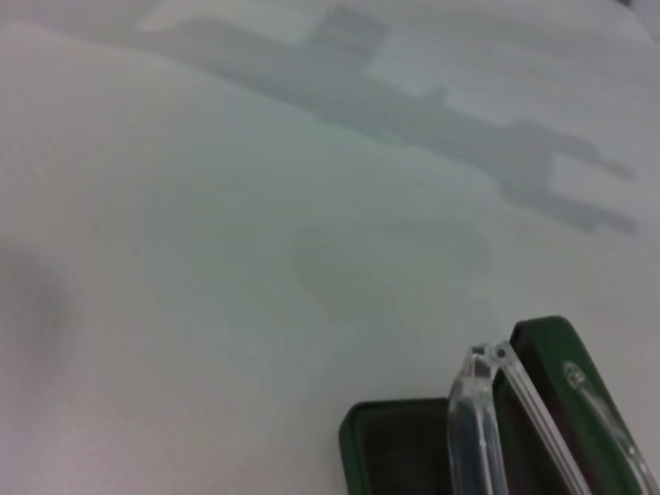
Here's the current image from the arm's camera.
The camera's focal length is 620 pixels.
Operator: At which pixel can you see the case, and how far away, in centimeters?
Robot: <387, 447>, 23.8 cm
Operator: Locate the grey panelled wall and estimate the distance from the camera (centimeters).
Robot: I can't answer that: there isn't a grey panelled wall in the photo.
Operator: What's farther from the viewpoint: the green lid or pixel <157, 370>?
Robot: Between the green lid and pixel <157, 370>, the one lying at greater depth is pixel <157, 370>.
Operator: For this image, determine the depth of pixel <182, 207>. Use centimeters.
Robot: Along the camera's viewing axis, pixel <182, 207> is 31.8 cm out.
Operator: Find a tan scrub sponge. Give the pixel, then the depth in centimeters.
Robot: No tan scrub sponge in view, so I can't say.
